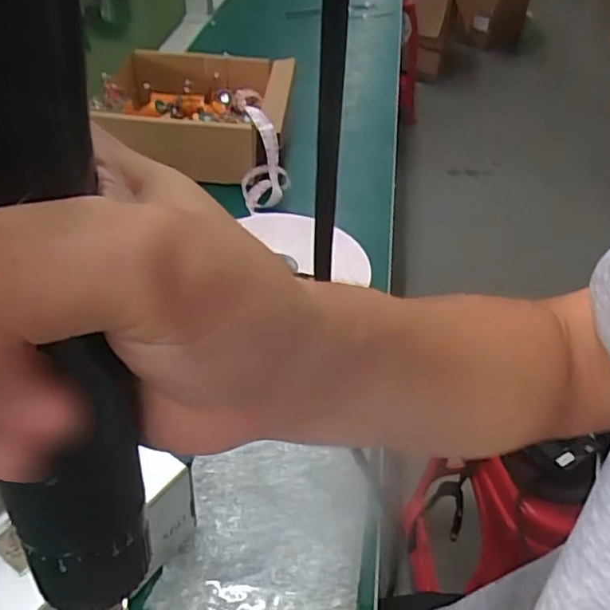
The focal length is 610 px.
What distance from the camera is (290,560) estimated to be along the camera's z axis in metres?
0.378

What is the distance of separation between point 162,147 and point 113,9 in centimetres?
81.5

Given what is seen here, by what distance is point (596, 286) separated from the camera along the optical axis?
315 mm

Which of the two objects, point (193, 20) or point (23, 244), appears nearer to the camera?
point (23, 244)

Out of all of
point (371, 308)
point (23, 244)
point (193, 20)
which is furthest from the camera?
point (193, 20)

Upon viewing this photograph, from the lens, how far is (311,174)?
2.614 ft

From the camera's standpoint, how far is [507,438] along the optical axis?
0.302 metres

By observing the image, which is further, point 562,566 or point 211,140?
point 211,140

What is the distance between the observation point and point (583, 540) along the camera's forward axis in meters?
0.291

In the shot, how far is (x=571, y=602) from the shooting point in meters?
0.292

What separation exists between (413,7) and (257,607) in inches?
97.49

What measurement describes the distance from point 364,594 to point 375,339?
239mm

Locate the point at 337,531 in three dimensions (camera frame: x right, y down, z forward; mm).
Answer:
(21, 147, 391)

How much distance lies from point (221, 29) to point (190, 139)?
1.905 feet

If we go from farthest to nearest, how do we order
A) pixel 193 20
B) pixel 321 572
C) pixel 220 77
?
pixel 193 20
pixel 220 77
pixel 321 572

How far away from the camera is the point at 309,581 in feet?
1.214

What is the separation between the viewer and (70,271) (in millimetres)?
100

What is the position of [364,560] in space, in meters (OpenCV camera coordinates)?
(0.038, 0.162, 0.382)

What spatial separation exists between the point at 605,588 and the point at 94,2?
1439 mm

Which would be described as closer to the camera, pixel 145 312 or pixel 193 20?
pixel 145 312

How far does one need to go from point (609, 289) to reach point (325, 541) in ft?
0.747

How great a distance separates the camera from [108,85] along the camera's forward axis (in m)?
0.709

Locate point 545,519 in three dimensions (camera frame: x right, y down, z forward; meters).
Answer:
(0.294, 0.261, 0.729)
